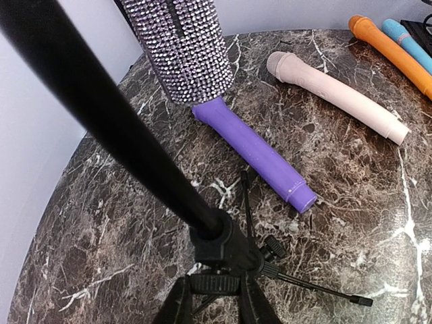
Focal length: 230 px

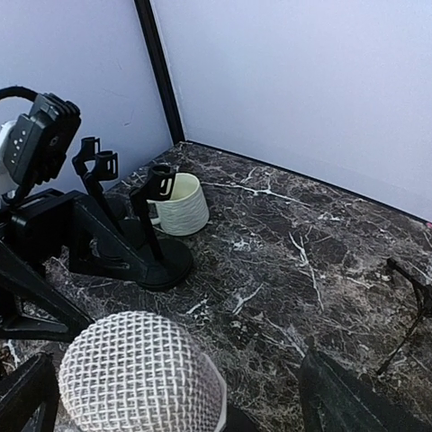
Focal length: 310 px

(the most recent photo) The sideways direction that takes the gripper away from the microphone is right.
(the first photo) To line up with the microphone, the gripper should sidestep right.
